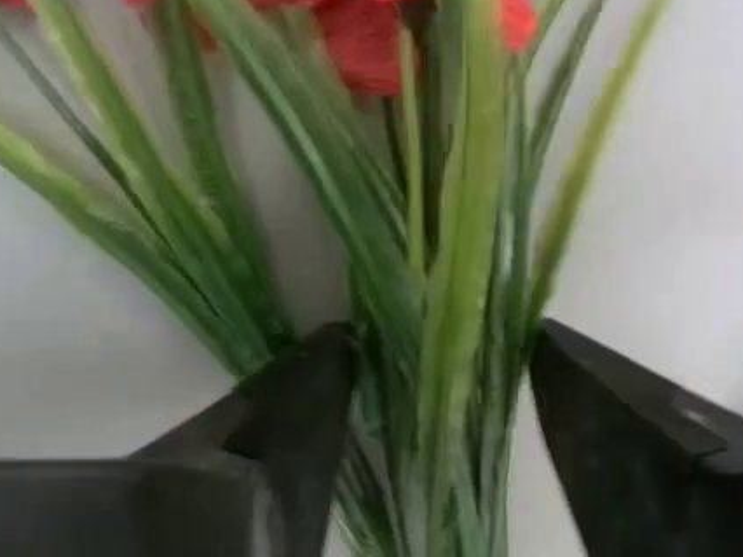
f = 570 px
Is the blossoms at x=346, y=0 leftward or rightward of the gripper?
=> left
